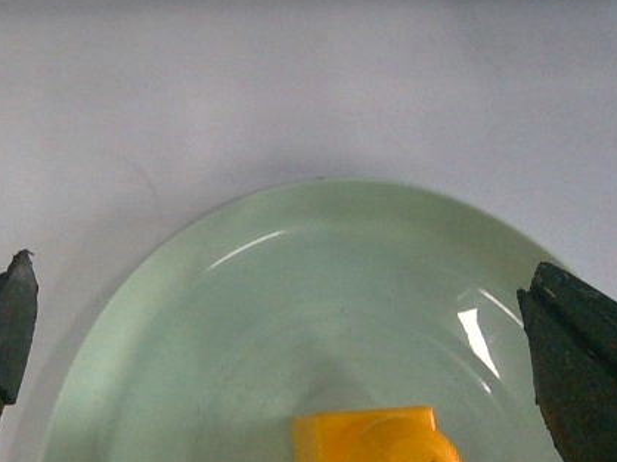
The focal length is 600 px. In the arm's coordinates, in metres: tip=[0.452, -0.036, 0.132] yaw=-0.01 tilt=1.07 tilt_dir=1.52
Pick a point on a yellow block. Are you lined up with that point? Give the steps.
Yellow block: pixel (381, 453)
Going straight down, the gripper lands at: (239, 389)
Offset right in the picture ≈ 0.025 m
Offset up in the picture ≈ -0.022 m
Picture right, in the arm's axes = (cos(yaw), sin(yaw)) = (cos(-0.01), sin(-0.01)) = (1.000, -0.010)
Picture up, in the arm's axes = (-sin(yaw), cos(yaw)) = (0.010, 1.000)
Move = offset right · picture right + offset up · picture up = 0.025 · (1.000, -0.010) + (-0.022) · (0.010, 1.000) = (0.025, -0.022) m
Target = tip + move = (0.452, -0.036) + (0.025, -0.022) = (0.477, -0.058) m
Length of the move = √(0.025² + (-0.022)²) = 0.033 m
Lined up (within 0.02 m)? 0.033 ≥ 0.02, so no
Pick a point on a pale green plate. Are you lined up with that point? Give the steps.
Pale green plate: pixel (316, 295)
Going straight down, the gripper lands at: (239, 389)
Offset right in the picture ≈ 0.026 m
Offset up in the picture ≈ 0.028 m
Picture right, in the arm's axes = (cos(yaw), sin(yaw)) = (cos(-0.01), sin(-0.01)) = (1.000, -0.010)
Picture up, in the arm's axes = (-sin(yaw), cos(yaw)) = (0.010, 1.000)
Move = offset right · picture right + offset up · picture up = 0.026 · (1.000, -0.010) + 0.028 · (0.010, 1.000) = (0.026, 0.028) m
Target = tip + move = (0.452, -0.036) + (0.026, 0.028) = (0.478, -0.008) m
Length of the move = √(0.026² + 0.028²) = 0.038 m
Lined up (within 0.02 m)? 0.038 ≥ 0.02, so no
